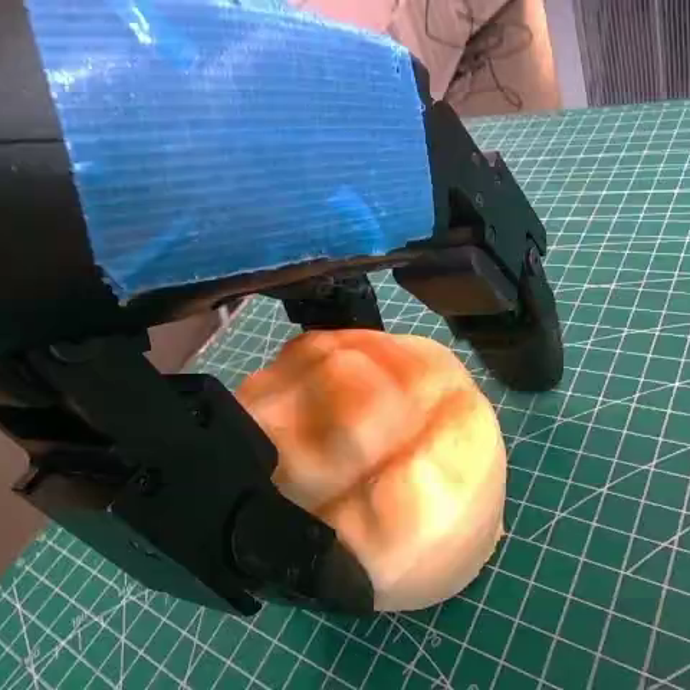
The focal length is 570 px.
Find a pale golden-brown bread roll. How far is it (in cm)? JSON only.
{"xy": [383, 427], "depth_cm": 11.7}
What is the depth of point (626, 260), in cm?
20.2
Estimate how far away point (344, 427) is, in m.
0.115
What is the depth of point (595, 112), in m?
0.289
